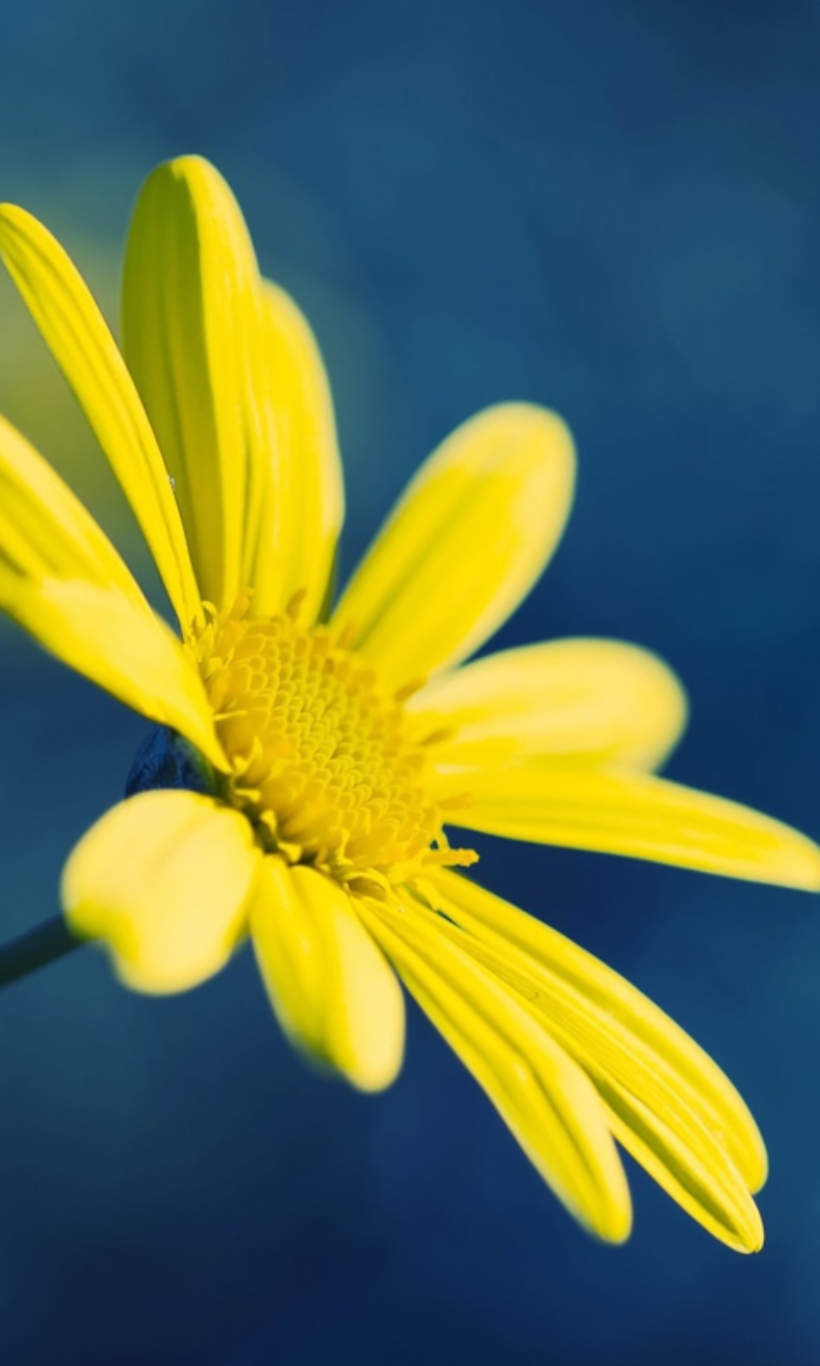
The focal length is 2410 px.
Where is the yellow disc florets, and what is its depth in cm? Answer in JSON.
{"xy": [320, 752], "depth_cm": 12.4}
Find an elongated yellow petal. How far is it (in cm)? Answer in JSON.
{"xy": [202, 359], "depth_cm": 12.6}
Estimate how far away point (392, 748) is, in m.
0.131
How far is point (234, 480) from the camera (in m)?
0.131
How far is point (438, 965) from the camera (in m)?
0.116
